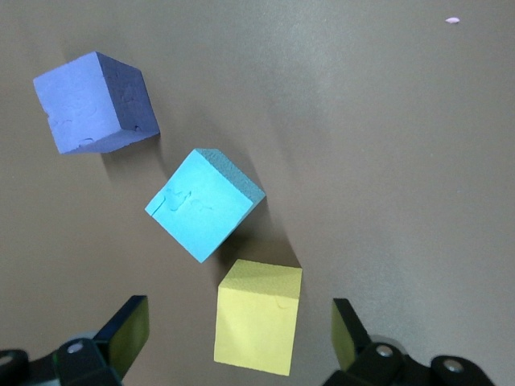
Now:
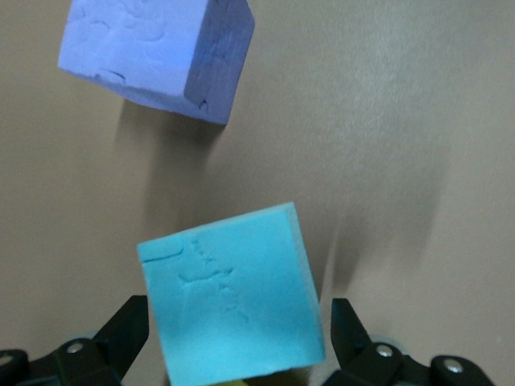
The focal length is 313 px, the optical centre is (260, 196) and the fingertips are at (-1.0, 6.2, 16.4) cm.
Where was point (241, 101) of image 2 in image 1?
[159, 115]
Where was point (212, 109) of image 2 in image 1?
[143, 128]
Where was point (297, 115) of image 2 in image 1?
[193, 103]
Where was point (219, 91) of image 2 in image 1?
[142, 117]
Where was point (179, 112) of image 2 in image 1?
[132, 141]
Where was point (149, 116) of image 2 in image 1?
[118, 154]
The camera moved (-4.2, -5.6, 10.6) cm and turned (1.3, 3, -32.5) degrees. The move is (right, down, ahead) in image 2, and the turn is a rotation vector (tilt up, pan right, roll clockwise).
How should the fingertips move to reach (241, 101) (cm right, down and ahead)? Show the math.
Same point in image 1: (159, 115)
Lens distortion: small
With the camera's turn undone = (159, 115) rotated by (-1.3, -3, 32.5) degrees = (201, 75)
Disparity in x = 201 - 241 = -40 px
Pixels from centre = 201 - 260 = -59 px
Depth = (focal length * move right - pixels from centre * move ahead) / disparity = (313 * (-4.2) - (-59) * 10.6) / (-40) = (-1314.6 - (-625.4)) / (-40) = -689.2 / (-40) = 17.2 cm
Right of the camera = (x - centre x) * depth / focal length = (241 - 260) * 17.2 / 313 = -1.0 cm
Down from the camera = (y - centre y) * depth / focal length = (101 - 196) * 17.2 / 313 = -5.2 cm
From the fingertips = (right, down, depth) - fingertips = (-1.0, -5.2, 17.2) - (-1.0, 6.2, 16.4) = (0.0, -11.4, 0.8) cm
Between the fingers? no
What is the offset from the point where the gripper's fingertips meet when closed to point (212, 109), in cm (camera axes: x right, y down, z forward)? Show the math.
Same point in image 1: (143, 128)
Lens distortion: small
With the camera's turn undone = (143, 128) rotated by (-1.3, -3, 32.5) degrees = (180, 77)
Disparity in x = 180 - 212 = -32 px
Pixels from centre = 180 - 260 = -80 px
Depth = (focal length * move right - pixels from centre * move ahead) / disparity = (313 * (-4.2) - (-80) * 10.6) / (-32) = (-1314.6 - (-848)) / (-32) = -466.6 / (-32) = 14.6 cm
Right of the camera = (x - centre x) * depth / focal length = (212 - 260) * 14.6 / 313 = -2.2 cm
Down from the camera = (y - centre y) * depth / focal length = (109 - 196) * 14.6 / 313 = -4.1 cm
From the fingertips = (right, down, depth) - fingertips = (-2.2, -4.1, 14.6) - (-1.0, 6.2, 16.4) = (-1.2, -10.3, -1.8) cm
Between the fingers? no
